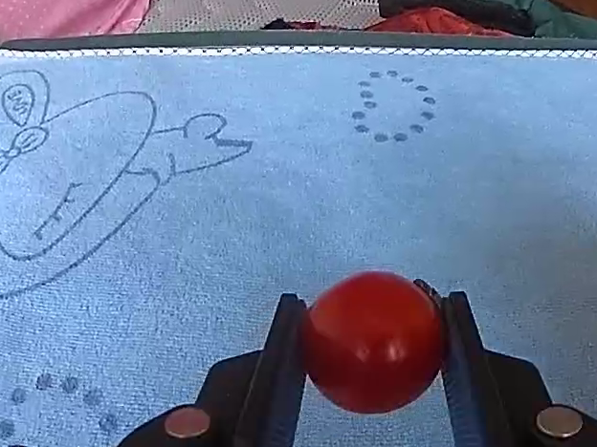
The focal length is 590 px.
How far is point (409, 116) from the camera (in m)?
0.33
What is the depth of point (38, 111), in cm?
30.9
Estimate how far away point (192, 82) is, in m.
0.34
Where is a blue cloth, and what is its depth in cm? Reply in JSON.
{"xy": [41, 256], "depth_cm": 22.3}
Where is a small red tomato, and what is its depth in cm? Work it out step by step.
Pixel: (376, 329)
Edge pixels: (310, 375), (437, 311)
Apparent size = sqrt((437 - 310)^2 + (375 - 311)^2) = 142 px
Real size: about 2.8 cm
Distance = focal length * real size / apparent size = 590 * 2.8 / 142 = 11.6 cm
